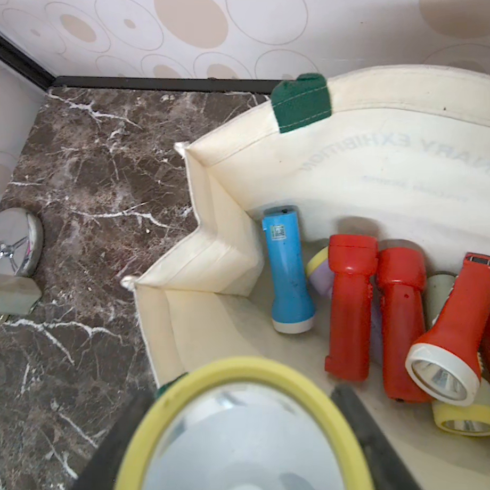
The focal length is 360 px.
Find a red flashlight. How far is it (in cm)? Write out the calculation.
Position in the image: (353, 248)
Edges: (331, 307), (370, 308)
Span in the image = √((370 − 331)² + (308 − 307)²) = 39 px
True span ≈ 3.4 cm
Depth = focal length × true span ÷ span in the image = 360 × 3.4 ÷ 39 = 31.4 cm
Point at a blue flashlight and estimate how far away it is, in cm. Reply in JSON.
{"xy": [293, 304], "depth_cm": 36.3}
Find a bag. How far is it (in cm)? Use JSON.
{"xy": [445, 160], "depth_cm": 25.0}
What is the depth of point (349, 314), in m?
0.320
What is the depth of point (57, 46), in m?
0.650
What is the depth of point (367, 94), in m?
0.235
